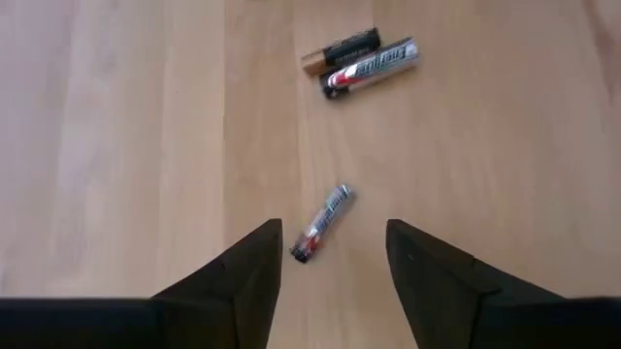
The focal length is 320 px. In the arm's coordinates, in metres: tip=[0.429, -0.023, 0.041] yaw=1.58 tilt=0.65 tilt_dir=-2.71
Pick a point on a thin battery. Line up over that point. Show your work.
Thin battery: pixel (323, 222)
Going straight down, the gripper lands at: (362, 238)
Offset right in the image ≈ -0.019 m
Offset up in the image ≈ 0.007 m
Image right, in the arm's axes = (cos(yaw), sin(yaw)) = (cos(1.58), sin(1.58)) = (-0.009, 1.000)
Image up, in the arm's axes = (-sin(yaw), cos(yaw)) = (-1.000, -0.009)
Move = offset right × image right + offset up × image up = -0.019 × (-0.009, 1.000) + 0.007 × (-1.000, -0.009) = (-0.007, -0.019) m
New position = tip + move = (0.429, -0.023) + (-0.007, -0.019) = (0.422, -0.042) m
Length of the move = √((-0.007)² + (-0.019)²) = 0.02025 m
Lined up already (within 0.02 m)? 0.02025 ≥ 0.02, so no
